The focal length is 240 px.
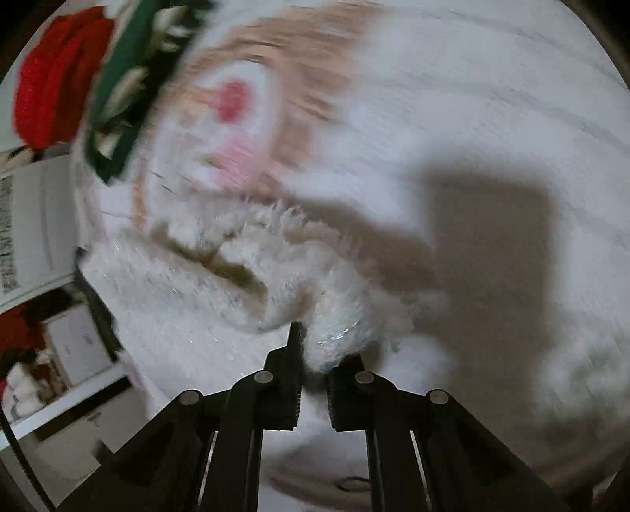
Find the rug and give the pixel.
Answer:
(472,98)

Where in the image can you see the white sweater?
[335, 327]

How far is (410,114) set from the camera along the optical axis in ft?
0.377

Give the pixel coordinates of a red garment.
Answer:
(54, 75)
